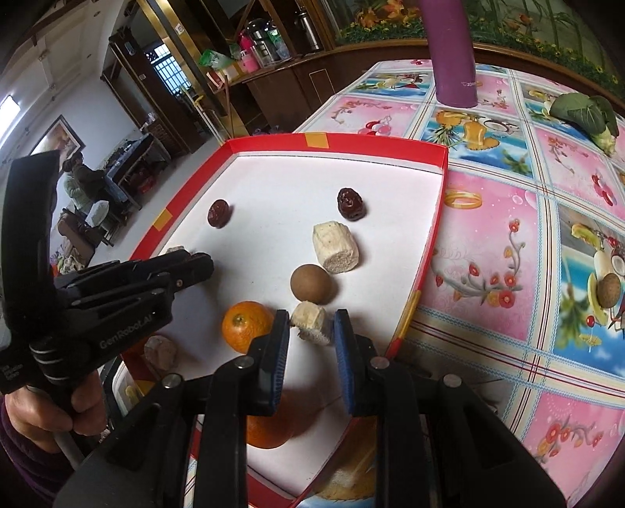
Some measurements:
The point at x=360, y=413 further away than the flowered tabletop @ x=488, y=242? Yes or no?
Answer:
No
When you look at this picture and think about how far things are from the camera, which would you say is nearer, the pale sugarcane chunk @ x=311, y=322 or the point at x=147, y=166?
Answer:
The pale sugarcane chunk @ x=311, y=322, by the look of it.
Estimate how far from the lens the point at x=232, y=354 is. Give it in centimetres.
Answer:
14.0cm.
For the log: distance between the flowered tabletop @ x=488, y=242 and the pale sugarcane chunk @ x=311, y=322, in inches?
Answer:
My estimate is 4.9in.
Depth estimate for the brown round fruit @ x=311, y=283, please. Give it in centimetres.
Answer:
Estimated at 13.0cm.
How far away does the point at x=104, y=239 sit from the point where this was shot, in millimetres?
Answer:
Depth: 2398mm.
